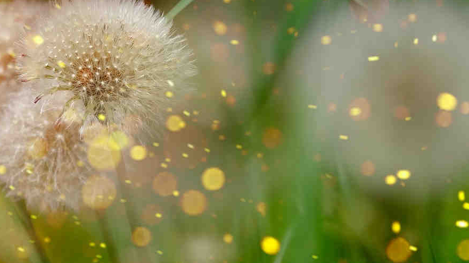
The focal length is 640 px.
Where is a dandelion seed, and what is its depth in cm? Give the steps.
Position in the image: (108, 60)
Opposite edges: (24, 40), (186, 83)
Size in the image = sqrt((186 - 24)**2 + (83 - 40)**2) = 168 px
Real size ~ 3.8 cm
Depth = focal length * real size / size in the image = 640 * 3.8 / 168 = 14.5 cm
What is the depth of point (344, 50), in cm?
17.9
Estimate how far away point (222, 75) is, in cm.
19.1
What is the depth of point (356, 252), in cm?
16.5
